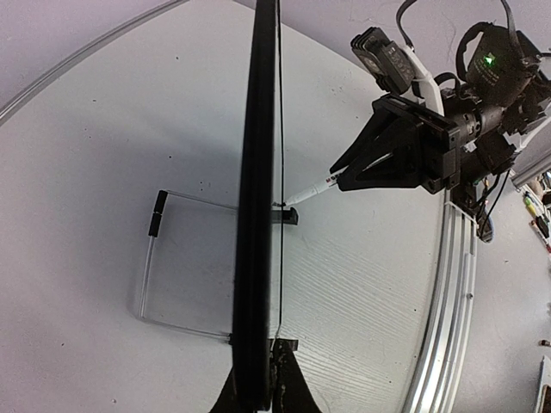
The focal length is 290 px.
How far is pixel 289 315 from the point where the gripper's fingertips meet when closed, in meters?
0.243

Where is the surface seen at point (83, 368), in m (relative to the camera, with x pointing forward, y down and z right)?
(0.227, 0.173, -0.191)

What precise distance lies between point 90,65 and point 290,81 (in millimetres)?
363

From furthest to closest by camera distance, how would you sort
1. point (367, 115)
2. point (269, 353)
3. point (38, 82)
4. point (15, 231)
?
point (367, 115), point (38, 82), point (15, 231), point (269, 353)

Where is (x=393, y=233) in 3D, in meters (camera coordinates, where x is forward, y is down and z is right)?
(0.423, 0.050, 0.194)

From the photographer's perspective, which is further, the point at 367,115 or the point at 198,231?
the point at 367,115

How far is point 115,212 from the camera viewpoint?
314 mm

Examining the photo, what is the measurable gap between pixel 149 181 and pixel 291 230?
0.190 meters

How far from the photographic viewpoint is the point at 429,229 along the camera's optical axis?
1.483 ft

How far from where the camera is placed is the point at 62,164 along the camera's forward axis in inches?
12.48

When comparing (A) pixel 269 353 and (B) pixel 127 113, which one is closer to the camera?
(A) pixel 269 353

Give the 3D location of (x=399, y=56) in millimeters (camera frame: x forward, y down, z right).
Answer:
(187, -109, 99)

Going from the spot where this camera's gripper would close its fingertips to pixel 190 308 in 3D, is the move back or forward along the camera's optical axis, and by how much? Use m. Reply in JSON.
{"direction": "forward", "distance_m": 0.200}

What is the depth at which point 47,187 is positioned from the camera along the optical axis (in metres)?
0.298

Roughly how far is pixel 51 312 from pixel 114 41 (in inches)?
18.55

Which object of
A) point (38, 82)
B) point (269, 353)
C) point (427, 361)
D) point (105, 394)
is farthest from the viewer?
point (38, 82)

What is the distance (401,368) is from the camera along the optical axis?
0.325 metres

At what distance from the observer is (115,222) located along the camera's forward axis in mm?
310

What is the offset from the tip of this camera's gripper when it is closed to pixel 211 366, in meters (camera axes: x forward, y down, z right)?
(0.177, 0.122, -0.060)

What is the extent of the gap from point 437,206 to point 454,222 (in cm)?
4.4

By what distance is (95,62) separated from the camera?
0.408 m

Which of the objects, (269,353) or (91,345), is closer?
(269,353)

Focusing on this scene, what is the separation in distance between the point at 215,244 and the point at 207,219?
0.107 feet

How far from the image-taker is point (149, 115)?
38.9 centimetres

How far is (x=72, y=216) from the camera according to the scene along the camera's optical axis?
295 millimetres

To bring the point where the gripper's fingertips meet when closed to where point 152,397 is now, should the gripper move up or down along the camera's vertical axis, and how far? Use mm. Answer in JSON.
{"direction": "down", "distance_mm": 148}

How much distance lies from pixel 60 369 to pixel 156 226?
200 millimetres
